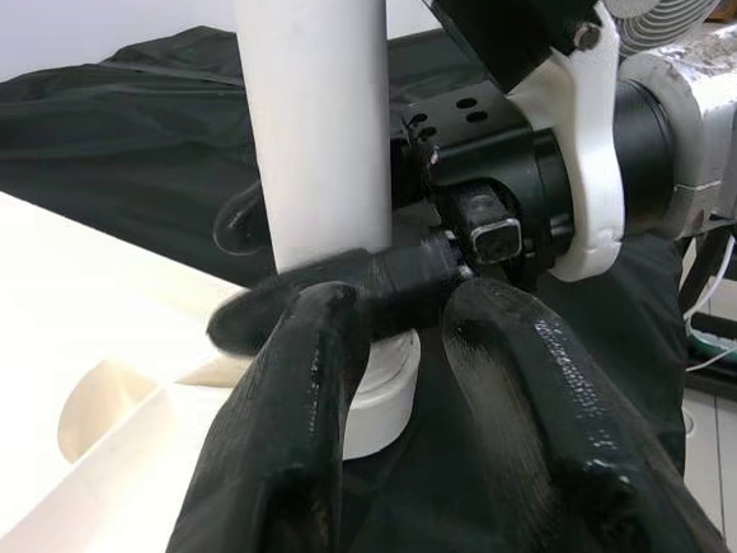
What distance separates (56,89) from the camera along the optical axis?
0.493m

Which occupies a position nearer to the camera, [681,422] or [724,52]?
[724,52]

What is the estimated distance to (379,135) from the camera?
0.448 feet

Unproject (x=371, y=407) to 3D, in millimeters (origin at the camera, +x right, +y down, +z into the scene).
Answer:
(1, 47, 188)

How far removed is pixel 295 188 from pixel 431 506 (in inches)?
5.09

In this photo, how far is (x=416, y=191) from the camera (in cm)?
16.0

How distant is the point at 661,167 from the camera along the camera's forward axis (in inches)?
5.51

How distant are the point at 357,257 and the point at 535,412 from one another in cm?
7.9

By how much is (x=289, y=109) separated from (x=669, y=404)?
0.227m

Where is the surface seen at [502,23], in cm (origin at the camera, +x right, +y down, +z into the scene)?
(2.7, -5.2, 10.4)

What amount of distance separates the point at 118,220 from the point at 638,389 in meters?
0.335

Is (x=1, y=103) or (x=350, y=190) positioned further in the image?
(x=1, y=103)

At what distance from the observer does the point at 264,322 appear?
133 mm

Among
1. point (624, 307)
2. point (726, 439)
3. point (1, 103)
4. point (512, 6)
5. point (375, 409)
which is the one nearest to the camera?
point (512, 6)

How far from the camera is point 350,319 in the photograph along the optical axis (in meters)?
0.088

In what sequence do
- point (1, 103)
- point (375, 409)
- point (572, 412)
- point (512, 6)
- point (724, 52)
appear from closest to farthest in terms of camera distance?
point (572, 412)
point (512, 6)
point (724, 52)
point (375, 409)
point (1, 103)

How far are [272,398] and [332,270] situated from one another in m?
0.071

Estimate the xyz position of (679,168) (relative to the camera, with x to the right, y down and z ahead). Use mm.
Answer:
(85, -29, 141)

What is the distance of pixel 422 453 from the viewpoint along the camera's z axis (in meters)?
0.212

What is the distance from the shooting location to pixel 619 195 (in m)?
0.134

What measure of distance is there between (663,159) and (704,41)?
0.036 metres

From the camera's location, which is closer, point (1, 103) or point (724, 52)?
point (724, 52)

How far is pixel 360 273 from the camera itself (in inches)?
5.11
